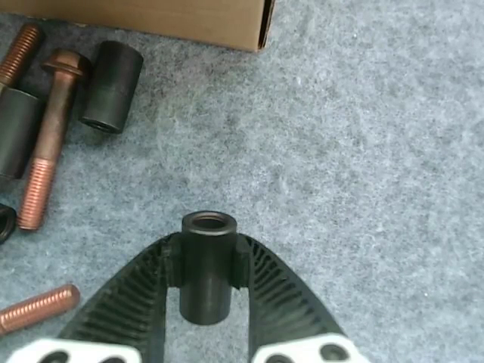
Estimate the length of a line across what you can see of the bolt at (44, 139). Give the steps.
Actual size ≈ 7.6 cm
Endpoints: (18, 225), (71, 51)
Size in pixels = √((71 − 18)² + (225 − 51)²) = 182 px
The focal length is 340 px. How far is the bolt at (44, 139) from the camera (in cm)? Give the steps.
Distance from the camera = focal length × actual size / size in pixels = 340 × 7.6 / 182 = 14.2 cm
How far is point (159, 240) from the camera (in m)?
0.118
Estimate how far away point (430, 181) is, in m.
0.153
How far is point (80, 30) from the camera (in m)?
0.158
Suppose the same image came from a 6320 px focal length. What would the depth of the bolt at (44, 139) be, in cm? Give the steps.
Distance from the camera = focal length × actual size / size in pixels = 6320 × 7.6 / 182 = 263.9 cm
